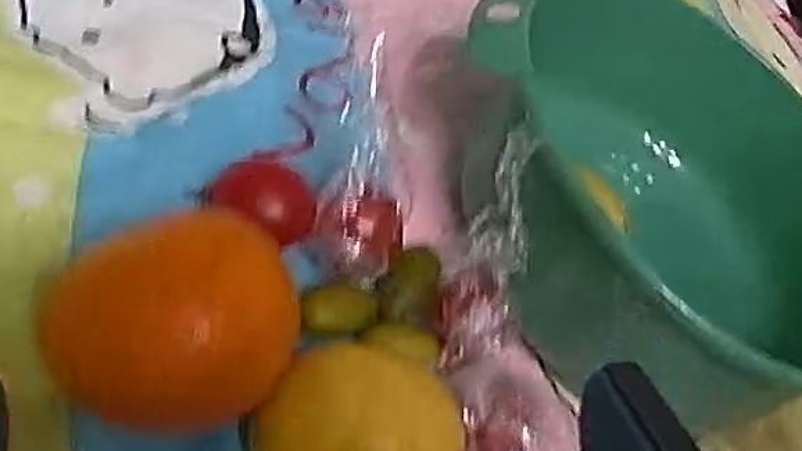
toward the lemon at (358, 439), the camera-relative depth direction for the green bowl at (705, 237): closer
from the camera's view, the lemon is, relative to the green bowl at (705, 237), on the left.
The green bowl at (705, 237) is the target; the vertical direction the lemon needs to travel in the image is up.
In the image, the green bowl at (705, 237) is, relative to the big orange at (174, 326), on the right.
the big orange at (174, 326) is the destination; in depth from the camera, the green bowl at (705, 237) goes closer
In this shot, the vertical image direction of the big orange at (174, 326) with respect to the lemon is up.
